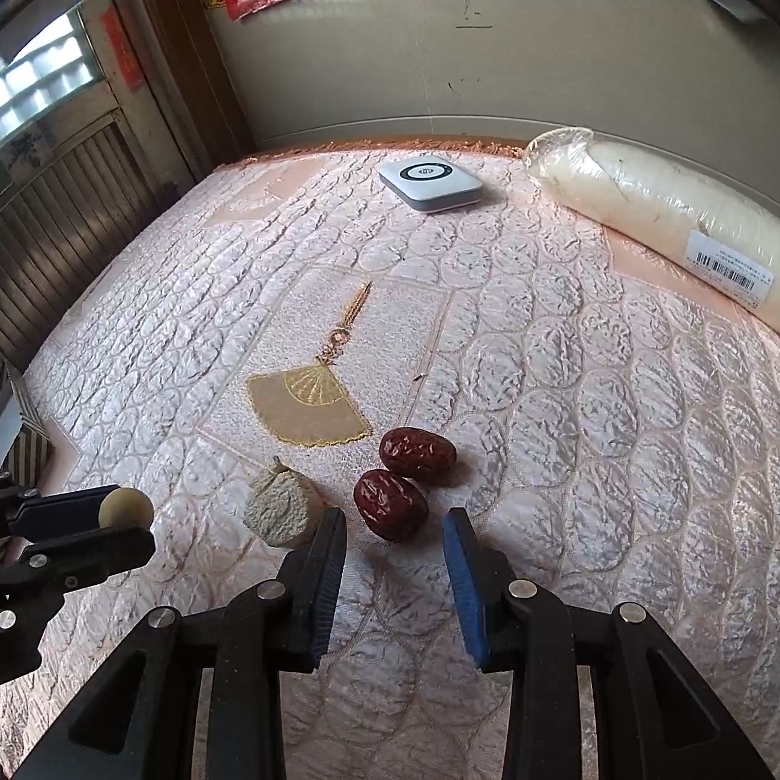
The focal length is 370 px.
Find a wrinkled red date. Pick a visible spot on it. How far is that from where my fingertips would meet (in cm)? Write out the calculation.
Where the fingertips would meet: at (389, 527), depth: about 12.9 cm
Wrinkled red date: at (392, 507), depth: about 12.0 cm
Ahead = object depth - fingertip depth = 12.0 - 12.9 = -0.9 cm
Right of the fingertips: about 0.1 cm
Down from the fingertips: about -0.9 cm
Distance = sqrt(ahead^2 + right^2 + down^2) = sqrt((-0.9)^2 + 0.1^2 + (-0.9)^2) = 1.3 cm
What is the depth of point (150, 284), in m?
0.278
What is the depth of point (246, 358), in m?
0.198
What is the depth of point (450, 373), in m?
0.165
